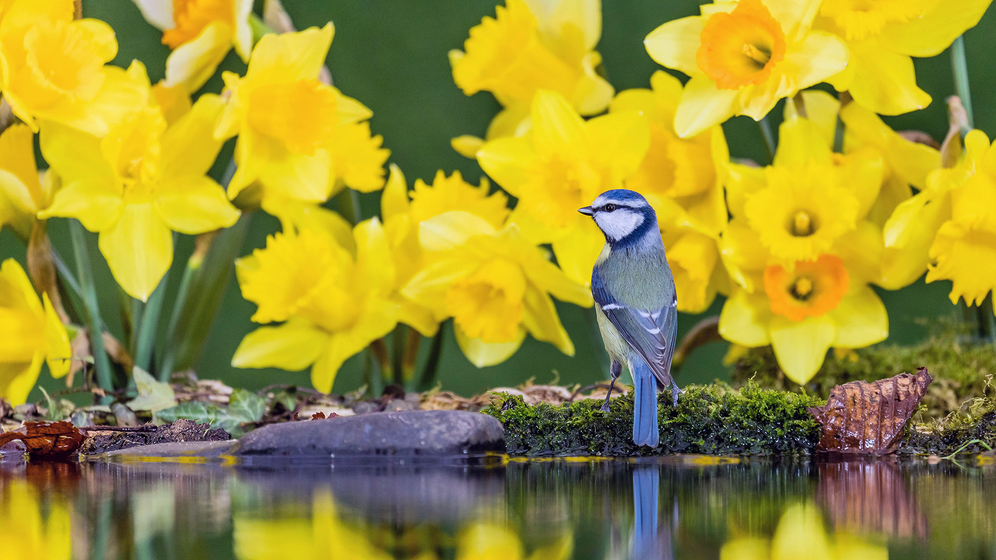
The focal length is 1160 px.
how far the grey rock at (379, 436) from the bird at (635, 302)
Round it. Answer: 12 cm.
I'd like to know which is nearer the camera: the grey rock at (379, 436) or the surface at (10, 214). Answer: The grey rock at (379, 436).
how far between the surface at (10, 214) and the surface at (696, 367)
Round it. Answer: 39 cm.
